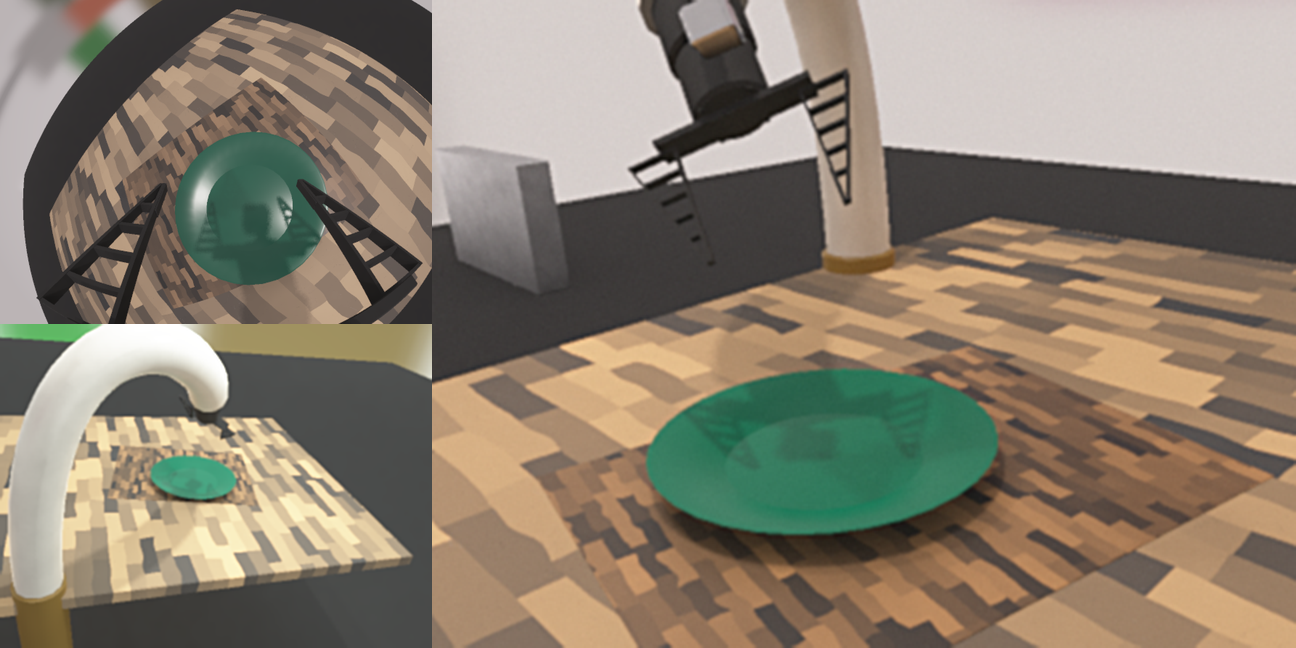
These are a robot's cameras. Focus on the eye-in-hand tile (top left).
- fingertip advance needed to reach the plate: 107mm
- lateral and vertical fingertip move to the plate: 42mm to the right and 112mm down
